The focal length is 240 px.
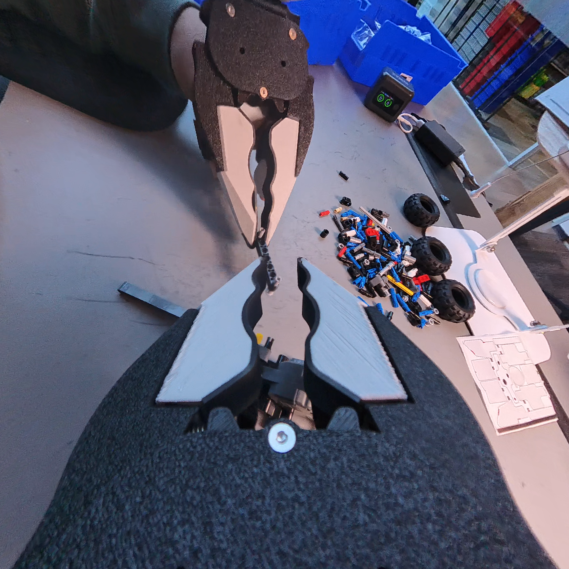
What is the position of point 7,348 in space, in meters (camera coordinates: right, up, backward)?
(-0.165, -0.038, -0.143)

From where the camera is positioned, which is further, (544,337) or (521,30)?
(521,30)

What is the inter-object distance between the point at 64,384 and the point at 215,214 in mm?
175

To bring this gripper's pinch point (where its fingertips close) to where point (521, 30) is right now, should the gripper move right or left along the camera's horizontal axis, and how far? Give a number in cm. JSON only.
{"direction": "right", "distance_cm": 318.0}

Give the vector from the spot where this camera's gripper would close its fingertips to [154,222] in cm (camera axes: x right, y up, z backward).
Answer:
(-11.6, 4.1, -6.0)

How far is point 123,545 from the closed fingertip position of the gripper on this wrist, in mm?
130

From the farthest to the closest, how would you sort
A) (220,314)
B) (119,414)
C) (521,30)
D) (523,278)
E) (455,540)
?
(521,30) → (523,278) → (220,314) → (119,414) → (455,540)

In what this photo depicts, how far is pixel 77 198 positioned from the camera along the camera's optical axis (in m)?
0.195

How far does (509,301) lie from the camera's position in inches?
14.65

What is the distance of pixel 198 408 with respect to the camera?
0.062 metres

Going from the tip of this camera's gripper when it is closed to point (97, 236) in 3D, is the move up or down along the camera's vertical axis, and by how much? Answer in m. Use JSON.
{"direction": "up", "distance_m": 0.024}

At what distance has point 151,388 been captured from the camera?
0.065 m

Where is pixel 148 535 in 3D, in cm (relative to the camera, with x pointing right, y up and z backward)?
(-2.2, -4.1, -3.9)

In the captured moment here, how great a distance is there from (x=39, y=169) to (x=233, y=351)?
24.5 cm

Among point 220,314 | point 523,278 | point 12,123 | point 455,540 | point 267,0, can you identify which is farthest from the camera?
point 523,278

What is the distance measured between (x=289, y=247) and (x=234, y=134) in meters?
0.119

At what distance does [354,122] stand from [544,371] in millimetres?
496

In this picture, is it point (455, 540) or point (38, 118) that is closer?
point (455, 540)

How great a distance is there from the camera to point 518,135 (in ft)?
12.674

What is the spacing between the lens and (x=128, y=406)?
0.061m

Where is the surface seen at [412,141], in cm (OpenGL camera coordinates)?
(27.3, 30.5, -50.8)

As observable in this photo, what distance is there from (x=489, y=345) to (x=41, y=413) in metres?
0.439

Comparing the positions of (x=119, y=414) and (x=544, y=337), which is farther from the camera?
(x=544, y=337)

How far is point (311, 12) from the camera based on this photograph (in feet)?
1.230

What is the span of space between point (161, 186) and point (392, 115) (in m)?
0.492

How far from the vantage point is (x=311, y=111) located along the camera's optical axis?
7.52 inches

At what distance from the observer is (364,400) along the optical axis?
0.207 ft
